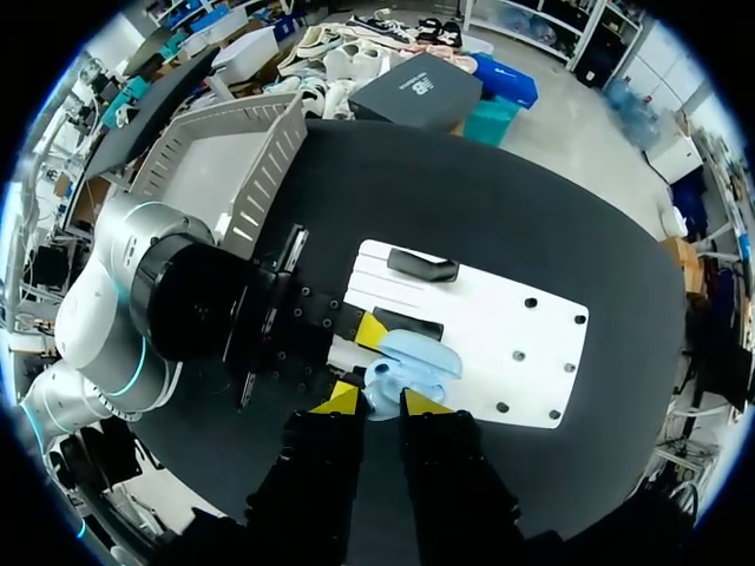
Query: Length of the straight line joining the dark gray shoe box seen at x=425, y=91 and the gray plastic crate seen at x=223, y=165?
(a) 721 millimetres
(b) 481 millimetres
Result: (b)
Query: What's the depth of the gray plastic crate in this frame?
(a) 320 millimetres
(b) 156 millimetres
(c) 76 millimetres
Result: (a)
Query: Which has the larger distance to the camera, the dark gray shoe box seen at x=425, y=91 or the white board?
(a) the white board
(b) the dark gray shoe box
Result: (b)
